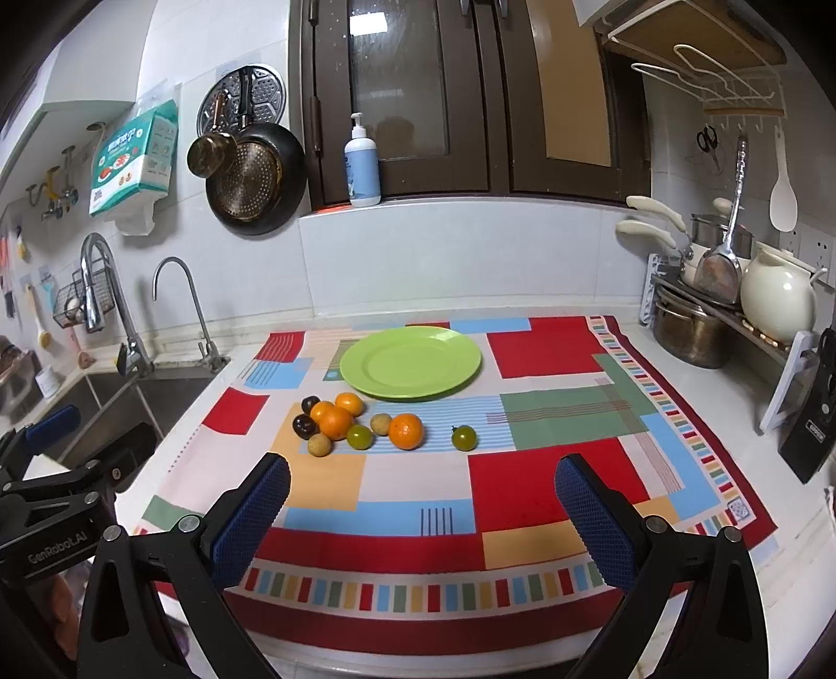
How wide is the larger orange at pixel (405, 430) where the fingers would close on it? About 0.038 m.
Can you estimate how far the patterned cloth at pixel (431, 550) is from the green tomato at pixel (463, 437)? About 0.131 m.
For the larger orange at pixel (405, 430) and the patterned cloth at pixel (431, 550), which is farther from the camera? The larger orange.
